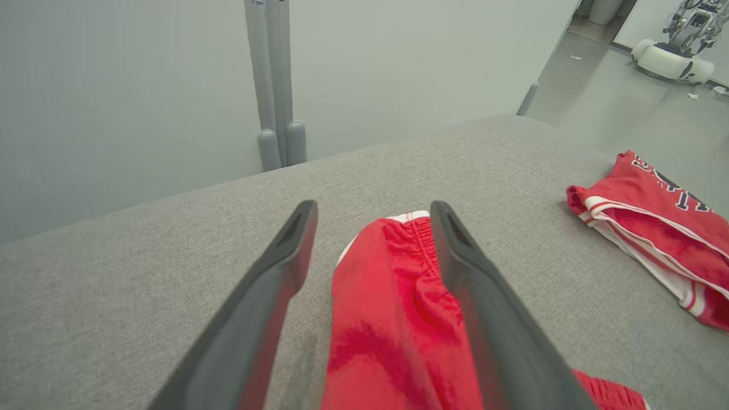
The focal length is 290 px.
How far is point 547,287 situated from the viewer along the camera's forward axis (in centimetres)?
23.6

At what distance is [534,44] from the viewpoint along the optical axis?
0.897 metres

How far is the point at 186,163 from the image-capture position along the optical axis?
1.741 ft

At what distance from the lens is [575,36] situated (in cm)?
332.5

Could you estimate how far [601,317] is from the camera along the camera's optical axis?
0.225 m

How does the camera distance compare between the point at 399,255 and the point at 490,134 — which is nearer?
the point at 399,255

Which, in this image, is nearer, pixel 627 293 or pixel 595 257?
pixel 627 293

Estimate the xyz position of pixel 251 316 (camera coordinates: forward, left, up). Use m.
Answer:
(0.066, 0.026, -0.025)

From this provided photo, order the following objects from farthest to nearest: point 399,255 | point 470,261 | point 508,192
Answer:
point 508,192 → point 399,255 → point 470,261

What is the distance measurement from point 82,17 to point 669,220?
0.725 meters

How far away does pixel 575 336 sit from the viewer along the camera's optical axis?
0.209 meters

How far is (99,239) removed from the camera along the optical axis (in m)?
0.222

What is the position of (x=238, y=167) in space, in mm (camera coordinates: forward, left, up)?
(600, 269, 80)

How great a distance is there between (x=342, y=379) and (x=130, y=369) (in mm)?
123

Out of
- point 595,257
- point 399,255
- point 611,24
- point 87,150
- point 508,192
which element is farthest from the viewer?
point 611,24

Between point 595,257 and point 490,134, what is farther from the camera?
point 490,134

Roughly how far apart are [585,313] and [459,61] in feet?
2.403

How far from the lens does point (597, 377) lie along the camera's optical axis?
0.191 m

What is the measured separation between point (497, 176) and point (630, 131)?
203.6 centimetres

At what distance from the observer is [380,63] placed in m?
0.629

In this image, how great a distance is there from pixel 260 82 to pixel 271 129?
101 millimetres

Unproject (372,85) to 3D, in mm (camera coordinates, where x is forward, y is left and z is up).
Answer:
(660, -17, 282)
